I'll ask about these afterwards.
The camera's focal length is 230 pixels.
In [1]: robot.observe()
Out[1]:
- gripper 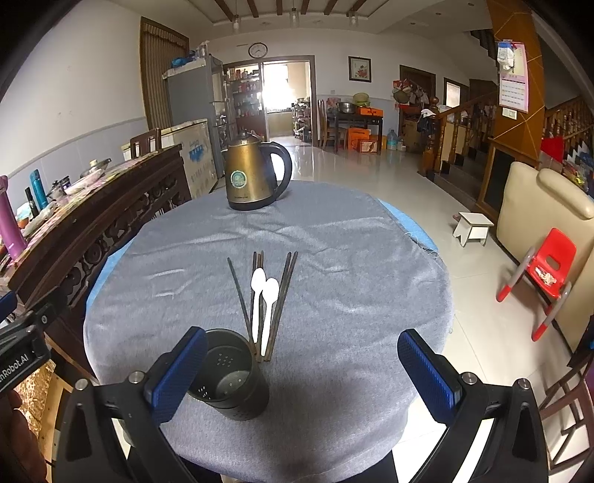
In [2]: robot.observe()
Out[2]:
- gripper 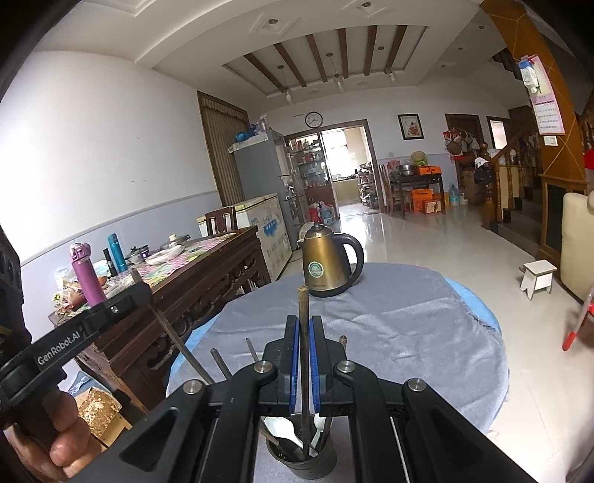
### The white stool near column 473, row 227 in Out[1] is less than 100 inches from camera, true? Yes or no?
Yes

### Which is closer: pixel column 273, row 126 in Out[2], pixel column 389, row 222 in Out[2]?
Pixel column 389, row 222 in Out[2]

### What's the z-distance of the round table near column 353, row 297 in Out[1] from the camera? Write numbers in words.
Fifteen inches

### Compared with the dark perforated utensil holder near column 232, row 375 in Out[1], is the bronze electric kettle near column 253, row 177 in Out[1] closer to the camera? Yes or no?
No

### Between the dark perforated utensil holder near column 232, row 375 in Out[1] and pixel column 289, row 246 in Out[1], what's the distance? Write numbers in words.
Twelve inches

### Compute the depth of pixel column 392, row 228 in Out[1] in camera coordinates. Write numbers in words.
Twenty-one inches

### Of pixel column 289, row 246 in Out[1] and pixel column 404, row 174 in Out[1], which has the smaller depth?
Pixel column 289, row 246 in Out[1]

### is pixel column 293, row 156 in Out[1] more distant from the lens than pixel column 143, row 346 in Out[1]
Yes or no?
Yes

